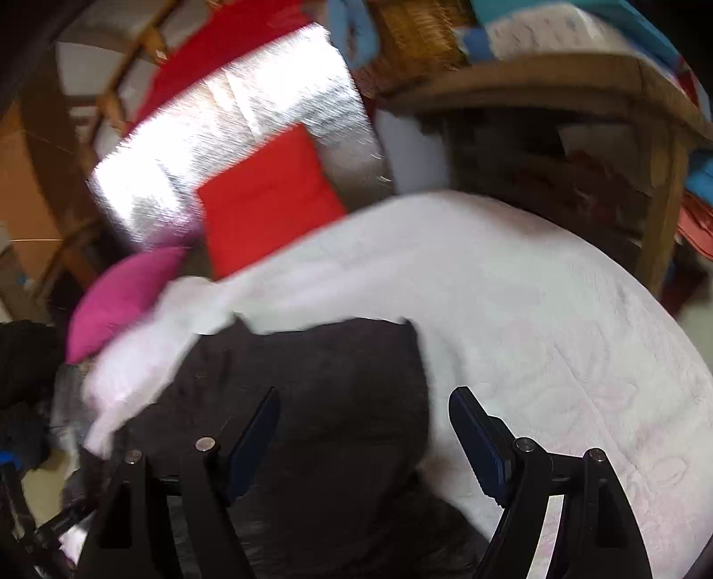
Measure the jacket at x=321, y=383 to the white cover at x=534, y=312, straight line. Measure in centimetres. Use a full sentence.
From the jacket at x=321, y=383 to the white cover at x=534, y=312 it is 21.0 cm.
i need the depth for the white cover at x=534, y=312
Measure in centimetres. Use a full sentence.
The depth of the white cover at x=534, y=312 is 22.6 cm.
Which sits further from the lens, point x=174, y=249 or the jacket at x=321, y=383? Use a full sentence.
Given the jacket at x=321, y=383 and point x=174, y=249, the farther one from the lens is point x=174, y=249.
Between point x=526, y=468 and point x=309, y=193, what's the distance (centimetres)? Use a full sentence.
Point x=526, y=468 and point x=309, y=193 sit about 70.7 cm from each other.
